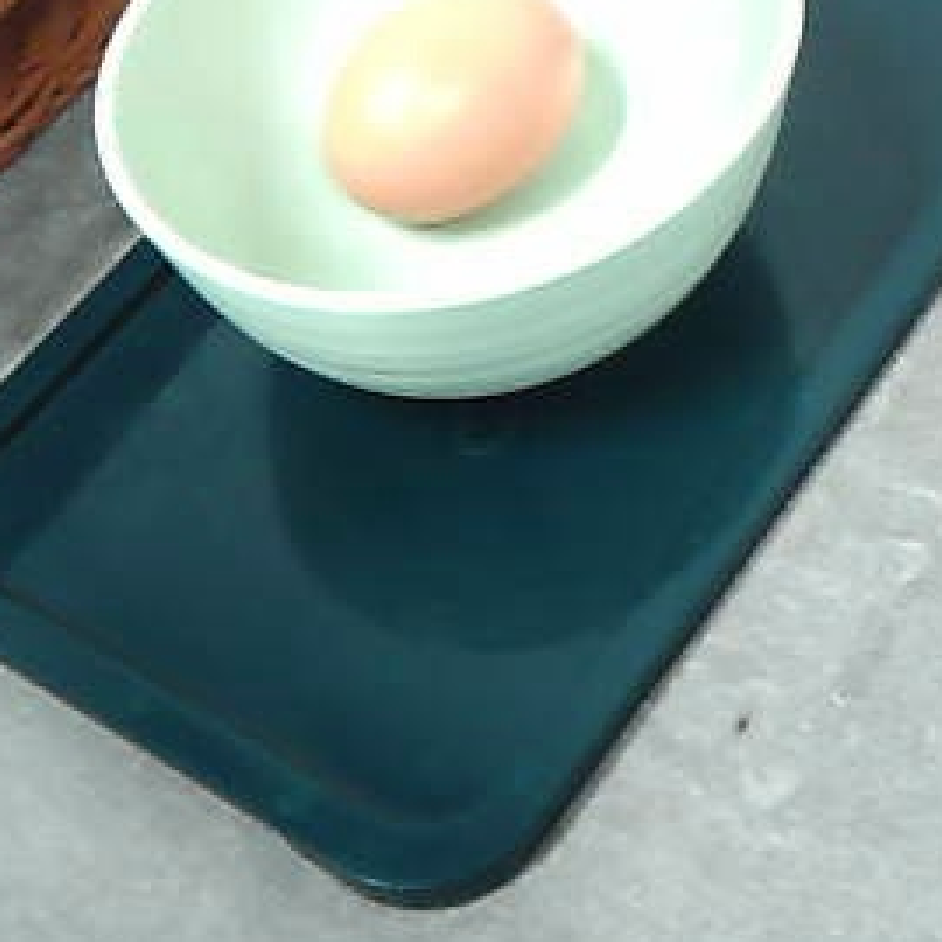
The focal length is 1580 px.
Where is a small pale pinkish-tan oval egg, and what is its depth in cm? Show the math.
Position in the image: (453, 99)
Edge pixels: (354, 200), (552, 2)
Size in the image = sqrt((552 - 354)^2 + (200 - 2)^2) = 280 px
Physical size: about 5.8 cm
Depth = focal length * physical size / size in the image = 1580 * 5.8 / 280 = 32.7 cm
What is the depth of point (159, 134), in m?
0.31
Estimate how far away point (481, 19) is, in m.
0.33
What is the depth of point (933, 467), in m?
0.31
